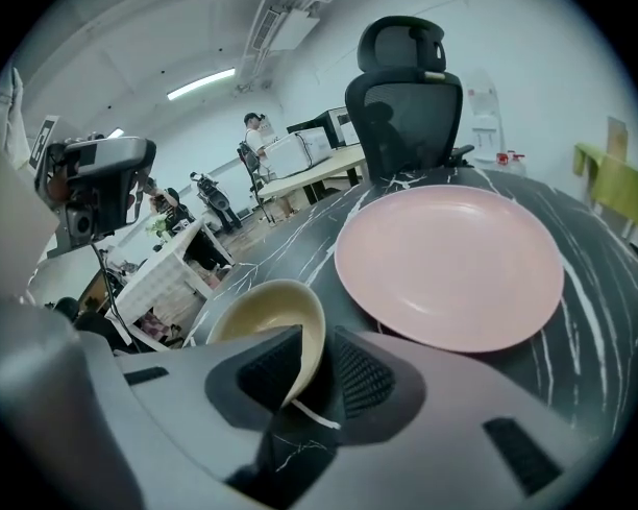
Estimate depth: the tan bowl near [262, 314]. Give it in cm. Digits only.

15.5

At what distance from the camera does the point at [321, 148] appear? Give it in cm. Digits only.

102.5

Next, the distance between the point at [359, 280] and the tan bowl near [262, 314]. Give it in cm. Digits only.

10.6

